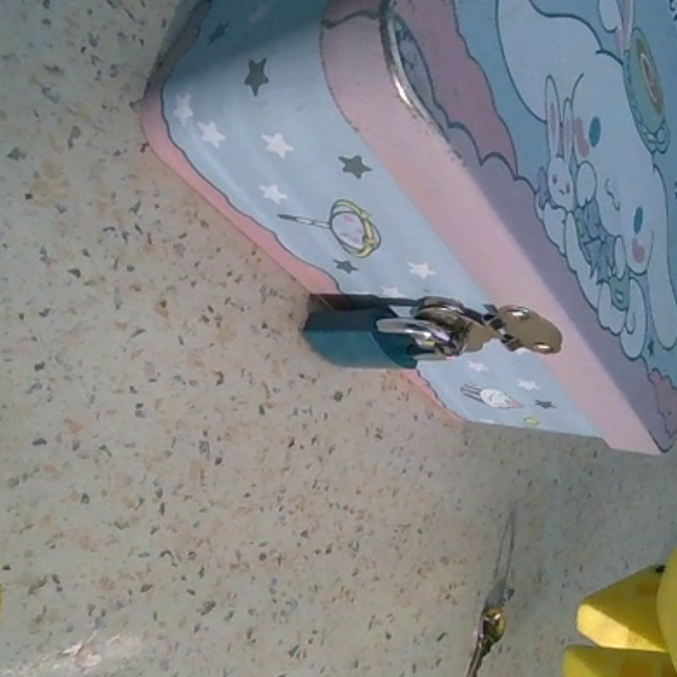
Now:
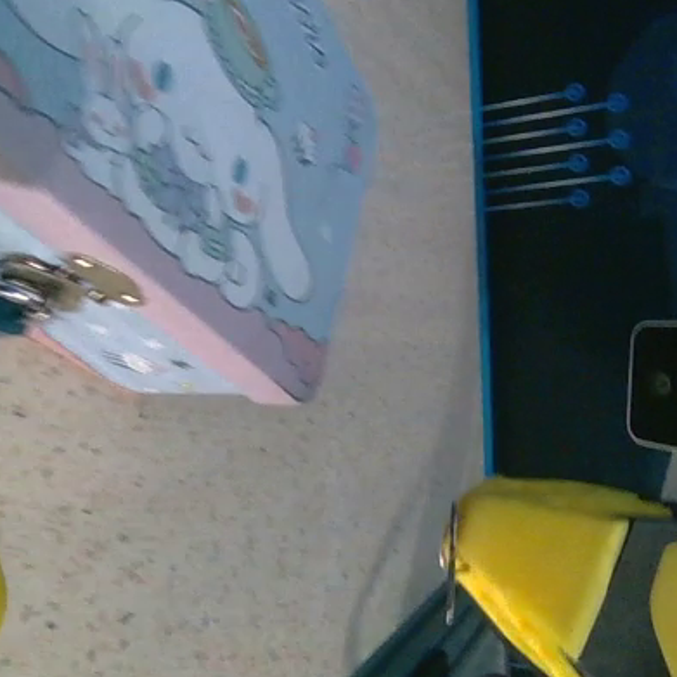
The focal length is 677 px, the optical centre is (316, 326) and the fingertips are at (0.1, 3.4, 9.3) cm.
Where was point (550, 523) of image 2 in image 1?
out of view
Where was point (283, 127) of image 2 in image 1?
[668, 171]
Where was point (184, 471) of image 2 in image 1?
[493, 499]
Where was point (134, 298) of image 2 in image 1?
[548, 347]
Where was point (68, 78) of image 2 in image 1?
[541, 143]
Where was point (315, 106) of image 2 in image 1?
out of view
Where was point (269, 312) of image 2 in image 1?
[648, 361]
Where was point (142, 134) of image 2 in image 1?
[581, 190]
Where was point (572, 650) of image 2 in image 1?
out of view
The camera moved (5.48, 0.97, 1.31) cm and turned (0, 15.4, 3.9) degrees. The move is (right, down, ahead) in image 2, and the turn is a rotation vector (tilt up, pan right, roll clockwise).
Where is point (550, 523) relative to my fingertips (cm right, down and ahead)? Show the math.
Match in image 1: out of view, so can't triangulate
Estimated depth ≈ 16.5 cm
Right of the camera = (x - centre x) * depth / focal length = (550 - 316) * 16.5 / 677 = 5.7 cm
Down from the camera = (y - centre y) * depth / focal length = (523 - 326) * 16.5 / 677 = 4.8 cm
From the fingertips = (right, down, depth) - fingertips = (5.7, 4.8, 16.5) - (0.1, 3.4, 9.3) = (5.6, 1.4, 7.2) cm
If I closed now, would that point be between the fingertips? no
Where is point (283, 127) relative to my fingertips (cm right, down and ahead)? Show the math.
Match in image 1: (668, 171)
Lens distortion: small
Corrected for the turn = (668, 171) rotated by (0, -15.4, -3.9) degrees = (451, 170)
Shift in x = 451 - 283 = 168 px
Pixels from centre = 451 - 316 = 135 px
Depth = (focal length * move right - pixels from centre * move ahead) / shift = (677 * 5.48 - 135 * 1.31) / 168 = (3709.96 - 176.85) / 168 = 3533.11 / 168 = 21.0 cm
Right of the camera = (x - centre x) * depth / focal length = (283 - 316) * 21.0 / 677 = -1.0 cm
Down from the camera = (y - centre y) * depth / focal length = (127 - 326) * 21.0 / 677 = -6.2 cm
From the fingertips = (right, down, depth) - fingertips = (-1.0, -6.2, 21.0) - (0.1, 3.4, 9.3) = (-1.1, -9.6, 11.7) cm
If I closed now, would that point be between the fingertips? no
